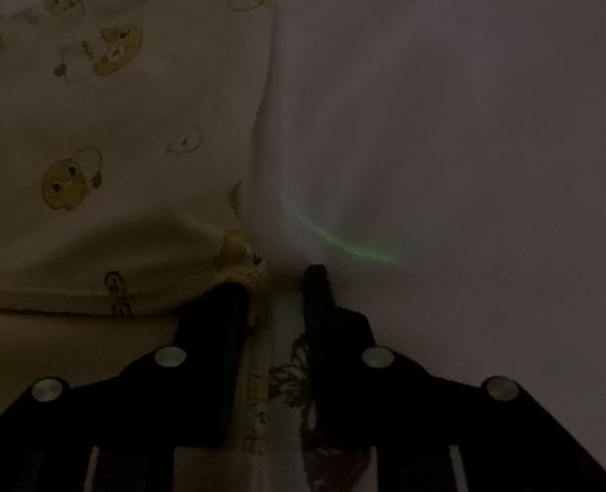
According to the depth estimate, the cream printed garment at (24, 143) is 128 millimetres from the camera.
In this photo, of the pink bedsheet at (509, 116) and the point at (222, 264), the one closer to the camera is the point at (222, 264).
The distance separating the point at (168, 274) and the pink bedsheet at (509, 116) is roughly 125 millimetres.
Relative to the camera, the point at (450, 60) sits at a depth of 144 millimetres.
